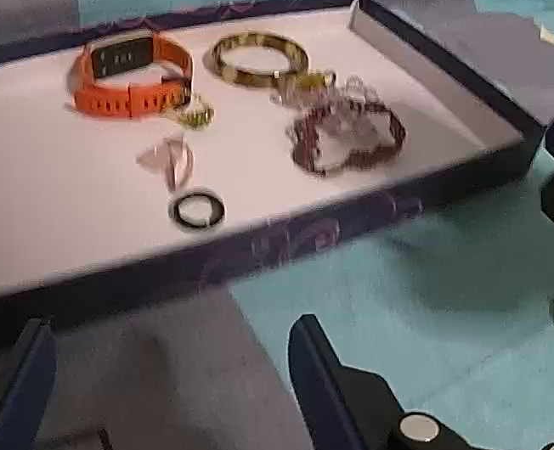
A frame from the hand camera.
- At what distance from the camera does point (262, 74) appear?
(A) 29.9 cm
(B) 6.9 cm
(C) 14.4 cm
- (A) 29.9 cm
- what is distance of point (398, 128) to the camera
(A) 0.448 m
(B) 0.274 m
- (B) 0.274 m
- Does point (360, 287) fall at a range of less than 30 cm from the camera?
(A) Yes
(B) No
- (A) Yes
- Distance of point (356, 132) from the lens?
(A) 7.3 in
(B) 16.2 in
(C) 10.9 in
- (C) 10.9 in
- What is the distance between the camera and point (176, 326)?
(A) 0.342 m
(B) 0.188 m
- (B) 0.188 m
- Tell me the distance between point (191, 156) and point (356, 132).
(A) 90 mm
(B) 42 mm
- (A) 90 mm
